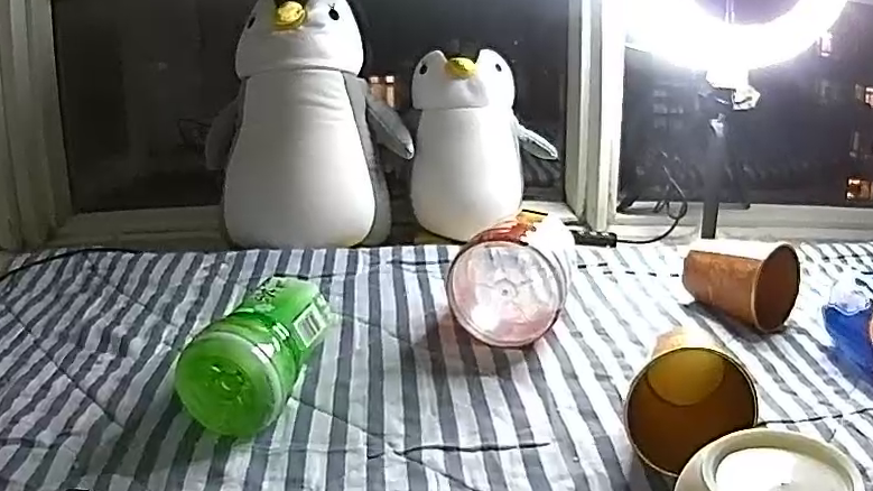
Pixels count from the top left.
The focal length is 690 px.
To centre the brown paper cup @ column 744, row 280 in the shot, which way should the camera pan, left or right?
right

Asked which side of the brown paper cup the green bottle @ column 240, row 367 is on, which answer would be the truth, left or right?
left

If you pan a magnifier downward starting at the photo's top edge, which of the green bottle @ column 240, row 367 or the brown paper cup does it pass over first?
the brown paper cup

